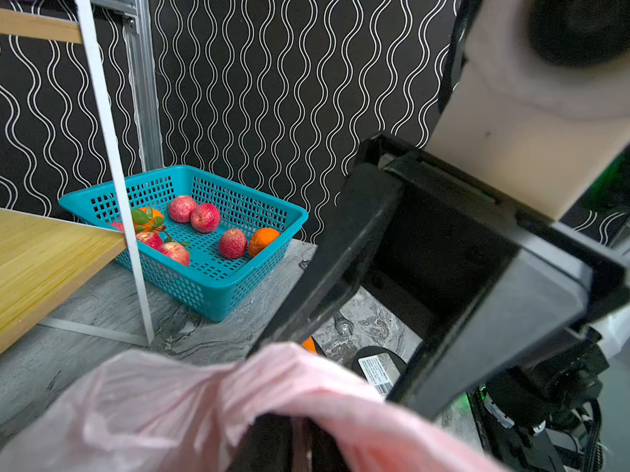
Checking point (523,397) against point (425,107), the farther from the camera turns out to be point (425,107).
Looking through the camera, point (442,20) is about 42.4 cm away.
The z-distance from the camera to point (304,236) is 67.3 cm.
Of point (587,445) and point (283,104), the one nearer the lens is point (587,445).
